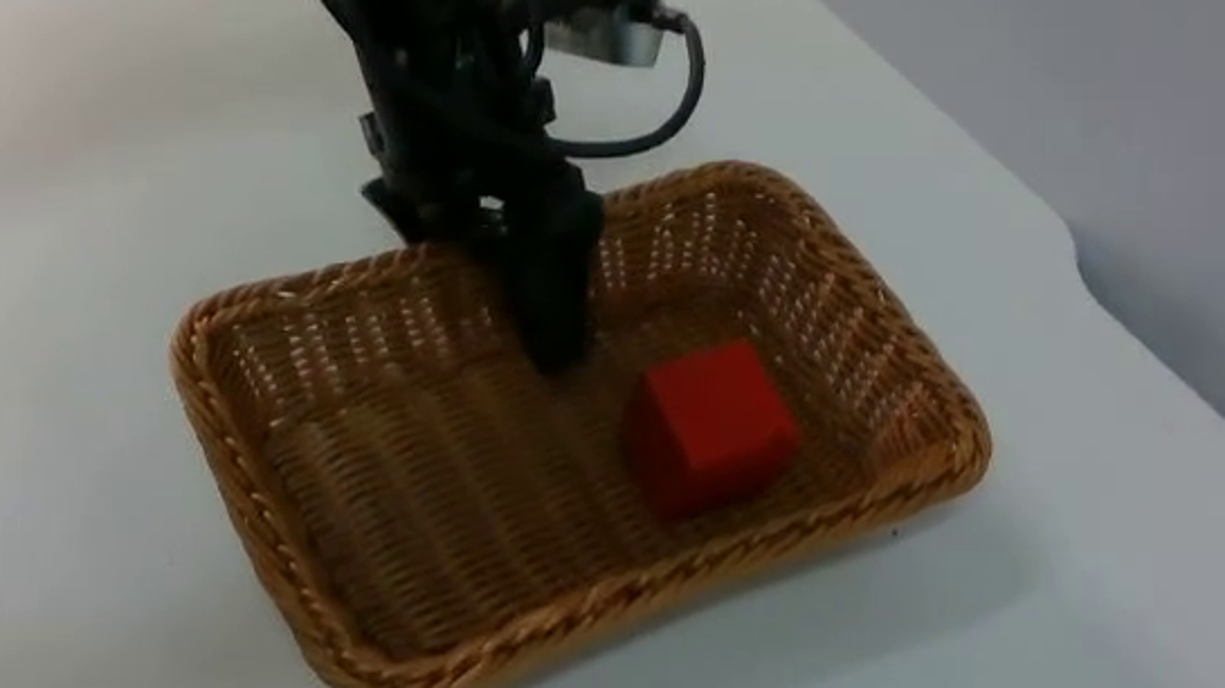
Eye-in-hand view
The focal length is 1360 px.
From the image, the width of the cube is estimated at 70 mm.
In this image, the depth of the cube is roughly 538 mm.
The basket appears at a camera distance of 472 mm.
